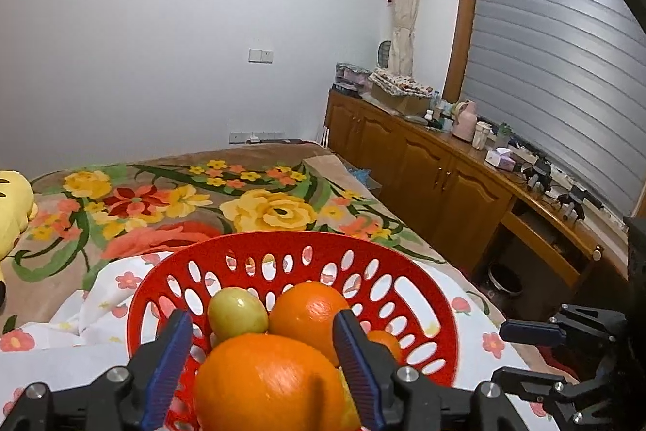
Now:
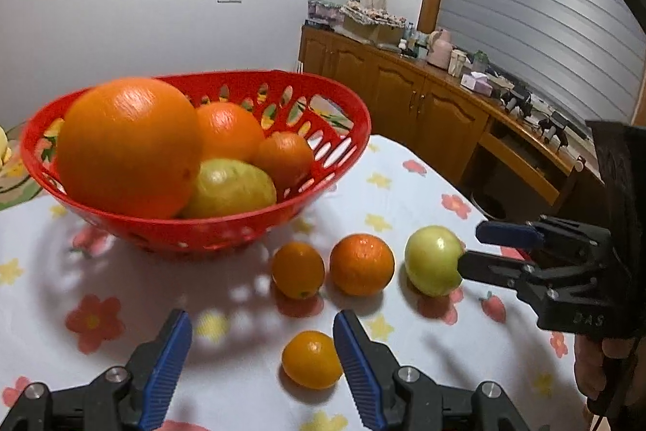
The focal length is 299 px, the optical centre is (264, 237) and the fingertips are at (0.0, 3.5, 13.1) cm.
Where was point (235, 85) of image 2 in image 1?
[318, 247]
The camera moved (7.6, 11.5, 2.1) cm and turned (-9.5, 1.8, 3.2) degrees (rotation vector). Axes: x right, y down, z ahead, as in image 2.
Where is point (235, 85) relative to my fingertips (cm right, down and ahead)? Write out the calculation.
Same point in image 1: (318, 247)
Lens distortion: too large to triangulate
Depth ≈ 28.0 cm
Right of the camera ≈ -2.9 cm
Down from the camera ≈ -15.8 cm
Offset = (right, down, depth) - fingertips = (-2.9, -15.8, 28.0) - (0.0, 3.5, 13.1) = (-2.9, -19.3, 14.9) cm
Would closing now pinch that exact spot? no
